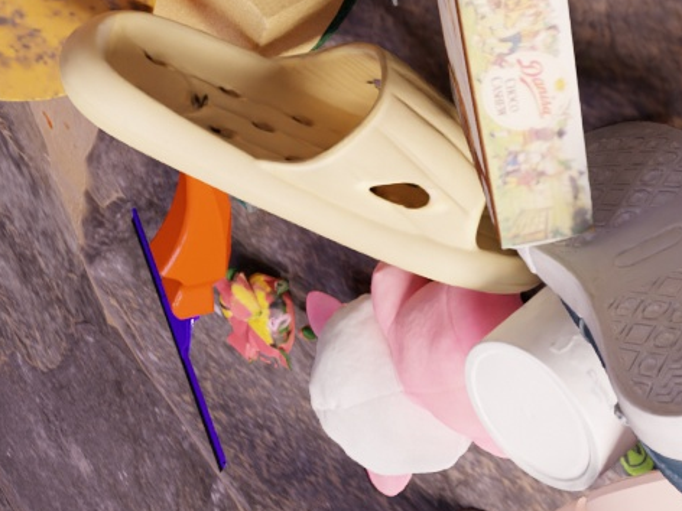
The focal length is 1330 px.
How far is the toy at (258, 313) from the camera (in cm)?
96.2
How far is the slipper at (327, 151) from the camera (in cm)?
64.0
